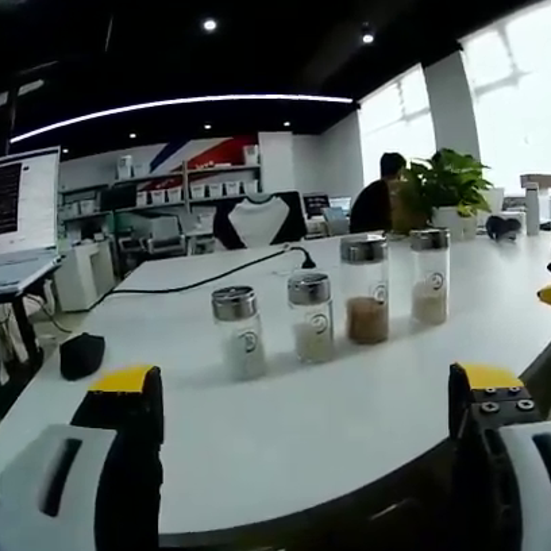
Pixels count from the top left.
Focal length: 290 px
Input: Suppose the lens faces south horizontally: is the potted plant more to the east or west of the image centre?
Output: West.
Input: A tight bounding box around the light strip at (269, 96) must grow to also include the potted plant. Which side edge has to be pushed outward, the right or left one?
Output: Right.
Input: Suppose the light strip is to be moved into the seasoning bottle at (362, 253)'s column of the photo. Is the needed shift toward the left?
Output: No.
Input: Which way should the camera pan to push the seasoning bottle at (362, 253) further from the centre of the view, left or right?
Output: Left.
